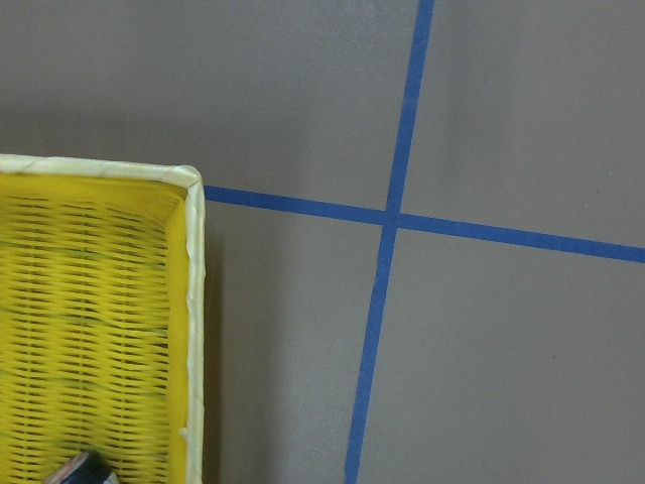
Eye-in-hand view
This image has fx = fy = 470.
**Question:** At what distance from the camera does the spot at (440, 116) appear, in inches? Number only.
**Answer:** 12.4

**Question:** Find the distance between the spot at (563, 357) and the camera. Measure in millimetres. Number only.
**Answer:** 326

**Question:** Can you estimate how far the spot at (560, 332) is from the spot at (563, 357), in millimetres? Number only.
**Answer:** 18

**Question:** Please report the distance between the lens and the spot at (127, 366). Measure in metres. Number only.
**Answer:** 0.312

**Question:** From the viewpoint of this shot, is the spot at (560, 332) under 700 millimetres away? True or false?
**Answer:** True

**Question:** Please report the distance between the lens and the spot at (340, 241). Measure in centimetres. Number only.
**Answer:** 32.1

